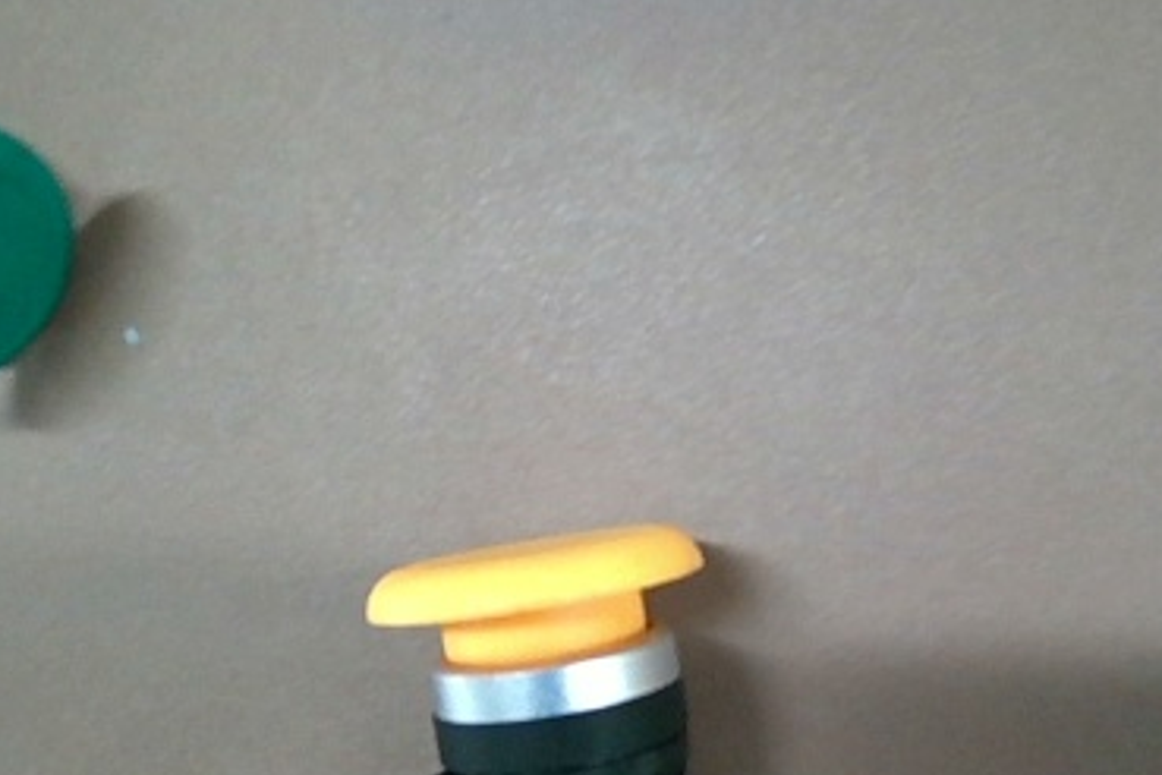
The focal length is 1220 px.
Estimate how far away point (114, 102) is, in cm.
17.0
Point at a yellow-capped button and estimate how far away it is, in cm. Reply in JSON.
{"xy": [549, 600], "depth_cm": 12.8}
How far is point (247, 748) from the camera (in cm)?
17.0
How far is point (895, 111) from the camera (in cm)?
15.0
